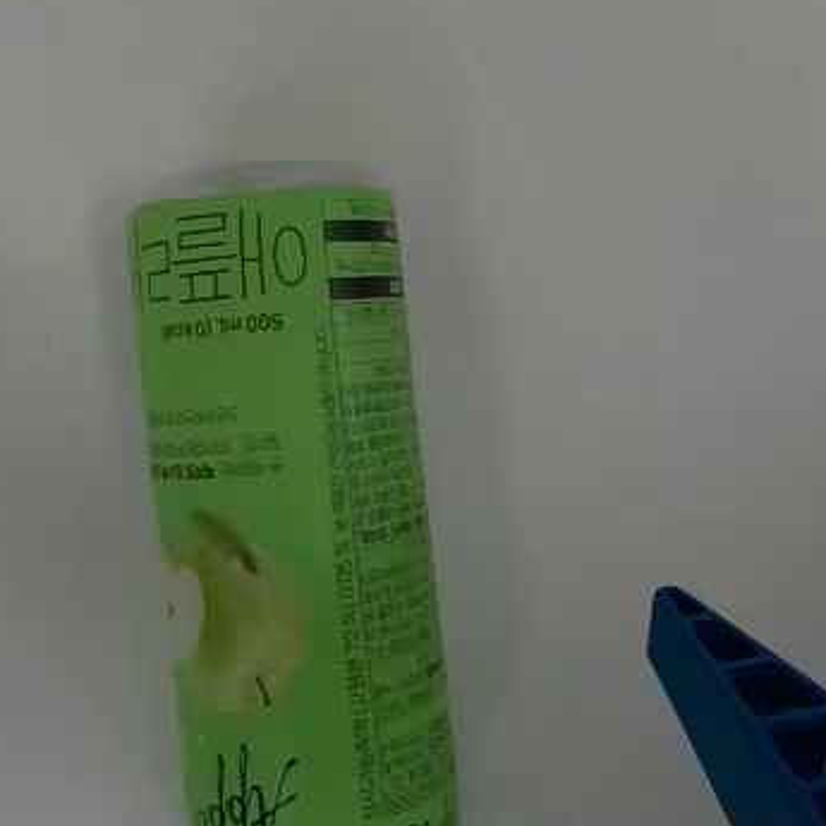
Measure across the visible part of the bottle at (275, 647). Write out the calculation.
Real span: about 5.8 cm
Edges: (177, 658), (439, 629)
Span in pixels = sqrt((439 - 177)^2 + (658 - 629)^2) = 264 px
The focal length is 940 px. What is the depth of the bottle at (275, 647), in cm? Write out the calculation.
Distance from the camera = focal length * real span / span in pixels = 940 * 5.8 / 264 = 20.7 cm
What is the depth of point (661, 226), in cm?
25.3
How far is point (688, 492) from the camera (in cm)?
24.9
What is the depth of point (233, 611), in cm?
19.4
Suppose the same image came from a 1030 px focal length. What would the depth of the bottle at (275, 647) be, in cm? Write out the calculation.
Distance from the camera = focal length * real span / span in pixels = 1030 * 5.8 / 264 = 22.6 cm
